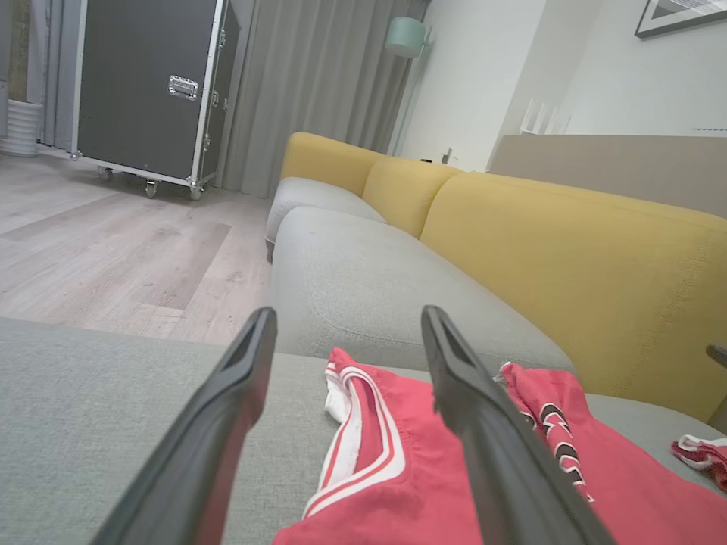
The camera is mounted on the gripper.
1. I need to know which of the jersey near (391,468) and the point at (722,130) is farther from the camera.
the point at (722,130)
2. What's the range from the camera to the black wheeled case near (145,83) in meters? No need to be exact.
approximately 2.0 meters
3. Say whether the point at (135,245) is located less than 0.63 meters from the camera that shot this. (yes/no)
no
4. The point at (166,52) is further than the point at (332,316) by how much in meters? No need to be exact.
approximately 1.4 meters
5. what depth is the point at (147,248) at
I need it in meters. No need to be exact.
approximately 1.5 meters
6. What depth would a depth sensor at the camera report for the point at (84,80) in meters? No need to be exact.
approximately 1.9 meters
